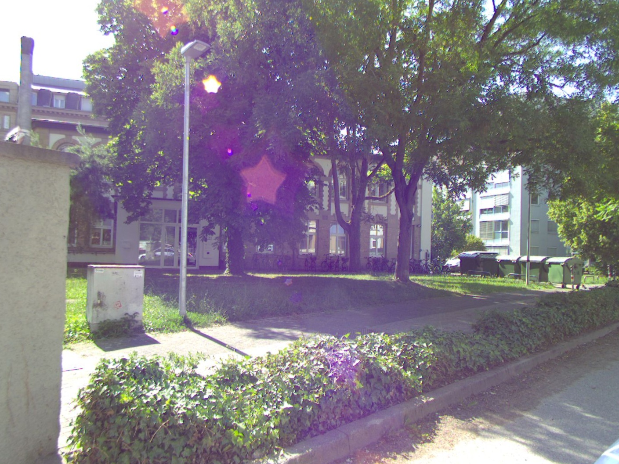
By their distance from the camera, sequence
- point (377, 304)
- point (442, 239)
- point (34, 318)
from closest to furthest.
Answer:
point (34, 318)
point (377, 304)
point (442, 239)

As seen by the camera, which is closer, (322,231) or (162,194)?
(162,194)

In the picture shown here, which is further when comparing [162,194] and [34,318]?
[162,194]

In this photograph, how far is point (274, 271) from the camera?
22.4 metres

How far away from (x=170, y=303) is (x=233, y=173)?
5.57 meters

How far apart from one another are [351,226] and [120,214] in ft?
40.5

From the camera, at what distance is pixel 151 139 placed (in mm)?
13120

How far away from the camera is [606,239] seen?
117 feet

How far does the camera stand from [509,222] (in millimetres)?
57180

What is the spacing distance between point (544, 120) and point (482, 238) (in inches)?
1887

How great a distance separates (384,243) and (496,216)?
31.2m

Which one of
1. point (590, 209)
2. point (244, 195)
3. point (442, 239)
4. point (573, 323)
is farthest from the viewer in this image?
point (442, 239)

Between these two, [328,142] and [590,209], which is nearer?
[328,142]

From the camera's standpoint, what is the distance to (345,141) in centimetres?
790

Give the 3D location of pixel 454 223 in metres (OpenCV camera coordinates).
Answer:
(14.40, -0.78, 45.24)

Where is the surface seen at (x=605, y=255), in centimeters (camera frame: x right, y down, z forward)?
(2437, 193, 3871)

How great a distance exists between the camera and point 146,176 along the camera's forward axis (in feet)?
57.5

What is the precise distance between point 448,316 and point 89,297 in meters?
6.80

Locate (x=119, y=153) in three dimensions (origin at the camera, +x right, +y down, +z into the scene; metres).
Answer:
(-8.03, -3.20, 17.79)

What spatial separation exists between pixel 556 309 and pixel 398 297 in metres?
4.75

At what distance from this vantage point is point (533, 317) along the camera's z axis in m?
6.93

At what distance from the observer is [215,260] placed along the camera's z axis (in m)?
24.2

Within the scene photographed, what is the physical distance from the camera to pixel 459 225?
4542 centimetres
